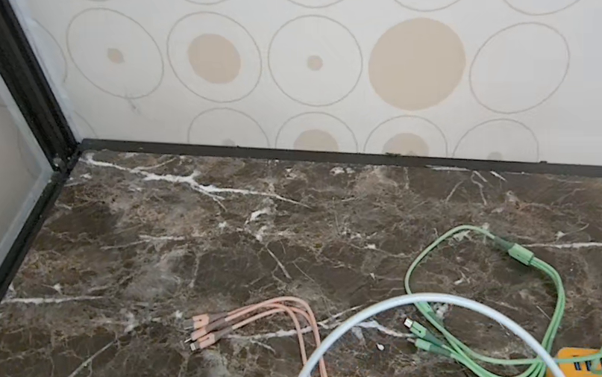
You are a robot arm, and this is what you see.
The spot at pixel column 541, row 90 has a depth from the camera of 0.55 m.
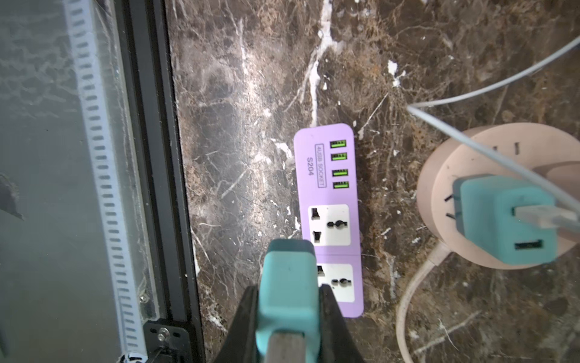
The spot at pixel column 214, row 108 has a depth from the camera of 0.21 m.
